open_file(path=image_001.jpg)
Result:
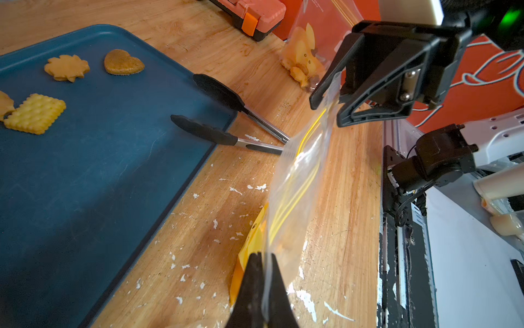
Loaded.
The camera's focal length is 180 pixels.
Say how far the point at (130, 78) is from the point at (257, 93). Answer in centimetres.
Looks like 23 centimetres.
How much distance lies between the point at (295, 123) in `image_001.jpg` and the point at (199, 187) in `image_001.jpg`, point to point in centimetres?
I'd say 24 centimetres.
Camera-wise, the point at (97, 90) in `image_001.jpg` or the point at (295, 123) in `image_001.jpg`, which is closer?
The point at (97, 90) in `image_001.jpg`, I think.
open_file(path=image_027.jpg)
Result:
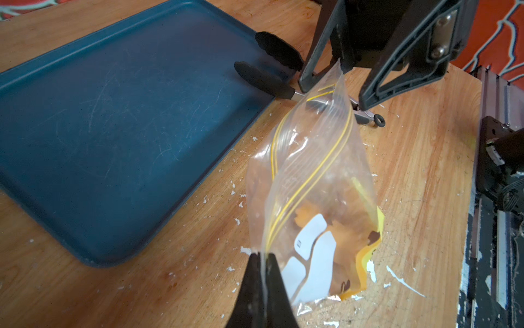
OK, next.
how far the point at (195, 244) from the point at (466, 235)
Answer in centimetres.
It's about 36 centimetres.
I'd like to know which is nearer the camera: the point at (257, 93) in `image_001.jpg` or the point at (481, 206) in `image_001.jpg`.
The point at (257, 93) in `image_001.jpg` is nearer.
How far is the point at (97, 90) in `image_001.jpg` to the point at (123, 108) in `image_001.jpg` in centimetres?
My estimate is 4 centimetres.
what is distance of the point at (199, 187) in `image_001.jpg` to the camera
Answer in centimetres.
26 centimetres.
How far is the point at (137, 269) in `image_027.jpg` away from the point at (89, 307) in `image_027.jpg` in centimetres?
It's about 4 centimetres.
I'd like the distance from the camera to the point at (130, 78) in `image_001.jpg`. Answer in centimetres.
It's roughly 29 centimetres from the lens.
